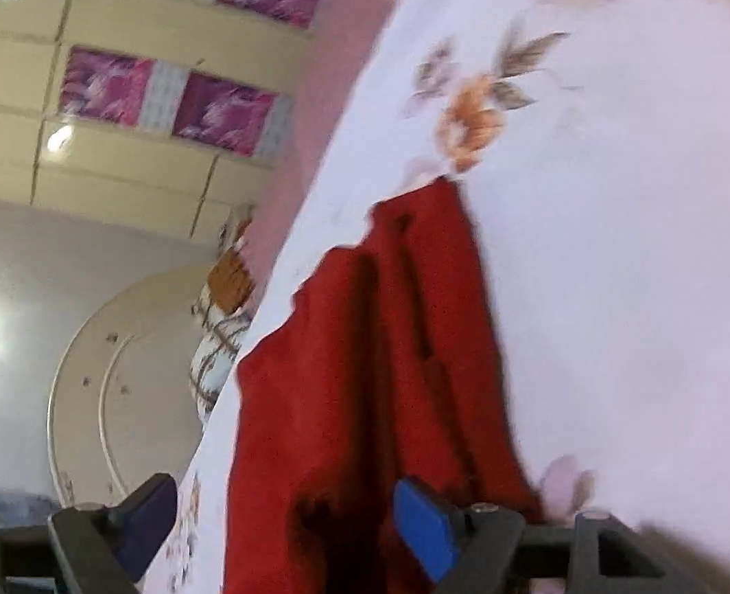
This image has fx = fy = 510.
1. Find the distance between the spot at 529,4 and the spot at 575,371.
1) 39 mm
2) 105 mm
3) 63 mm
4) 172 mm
4)
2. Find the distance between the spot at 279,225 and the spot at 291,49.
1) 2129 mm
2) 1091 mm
2)
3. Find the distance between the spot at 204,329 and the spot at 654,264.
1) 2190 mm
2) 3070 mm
1)
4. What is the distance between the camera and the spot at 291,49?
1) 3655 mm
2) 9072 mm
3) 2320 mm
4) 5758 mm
3)
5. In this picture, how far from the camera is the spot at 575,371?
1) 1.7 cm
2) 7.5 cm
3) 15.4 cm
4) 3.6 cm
3)
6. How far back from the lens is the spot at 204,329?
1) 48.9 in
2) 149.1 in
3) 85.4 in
3)
